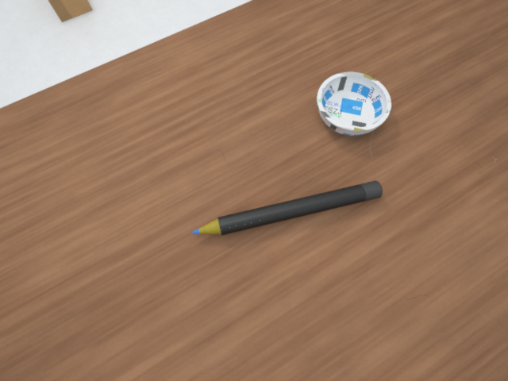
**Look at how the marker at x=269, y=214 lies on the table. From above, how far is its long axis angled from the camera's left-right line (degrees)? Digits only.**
14

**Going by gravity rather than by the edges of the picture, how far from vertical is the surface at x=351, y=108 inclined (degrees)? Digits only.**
90

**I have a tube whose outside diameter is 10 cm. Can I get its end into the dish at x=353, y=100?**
No.

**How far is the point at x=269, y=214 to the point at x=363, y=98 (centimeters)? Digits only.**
15

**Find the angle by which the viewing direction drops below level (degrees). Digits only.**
66

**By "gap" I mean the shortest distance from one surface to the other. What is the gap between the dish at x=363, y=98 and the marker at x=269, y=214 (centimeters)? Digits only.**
4

